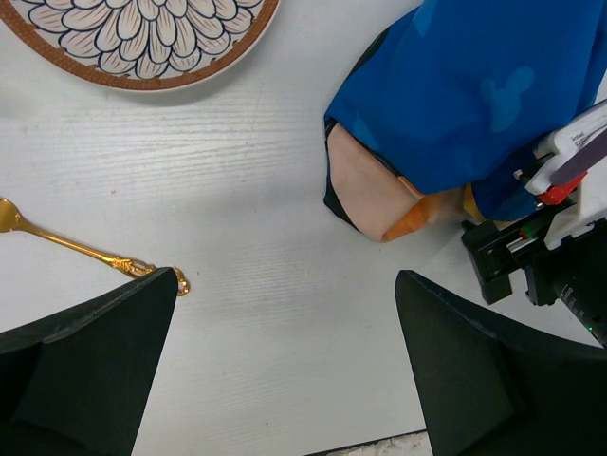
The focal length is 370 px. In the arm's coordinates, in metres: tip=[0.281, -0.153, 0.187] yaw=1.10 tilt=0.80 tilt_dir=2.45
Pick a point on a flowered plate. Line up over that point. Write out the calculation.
Flowered plate: pixel (143, 39)
Where the gripper would land: (250, 232)
Error right in the picture: about -0.081 m
Error up in the picture: about 0.147 m
Picture right, in the arm's axes = (cos(yaw), sin(yaw)) = (cos(1.10), sin(1.10)) = (0.454, 0.891)
Picture up, in the arm's axes = (-sin(yaw), cos(yaw)) = (-0.891, 0.454)
Move = error right * picture right + error up * picture up = -0.081 * (0.454, 0.891) + 0.147 * (-0.891, 0.454) = (-0.168, -0.005) m
Target = tip + move = (0.281, -0.153) + (-0.168, -0.005) = (0.113, -0.158) m
Length of the move = sqrt((-0.168)^2 + (-0.005)^2) = 0.168 m
Already lined up (within 0.02 m)? 0.168 >= 0.02, so no
